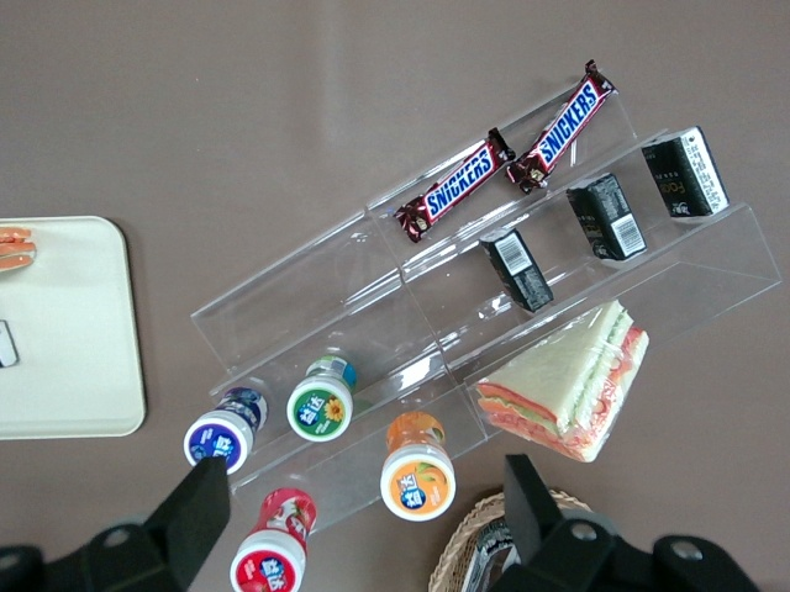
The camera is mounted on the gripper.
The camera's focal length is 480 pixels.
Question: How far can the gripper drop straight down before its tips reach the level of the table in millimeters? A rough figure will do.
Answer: 409 mm

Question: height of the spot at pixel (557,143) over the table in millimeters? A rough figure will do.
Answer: 40 mm

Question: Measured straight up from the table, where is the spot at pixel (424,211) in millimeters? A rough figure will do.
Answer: 46 mm

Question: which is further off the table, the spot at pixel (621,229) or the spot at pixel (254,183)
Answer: The spot at pixel (621,229)

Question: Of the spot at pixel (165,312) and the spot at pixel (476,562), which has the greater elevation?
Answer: The spot at pixel (476,562)

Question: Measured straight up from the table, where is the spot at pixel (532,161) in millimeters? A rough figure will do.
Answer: 44 mm

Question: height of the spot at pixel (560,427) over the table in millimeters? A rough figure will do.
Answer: 251 mm

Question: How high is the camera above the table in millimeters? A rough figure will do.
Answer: 555 mm

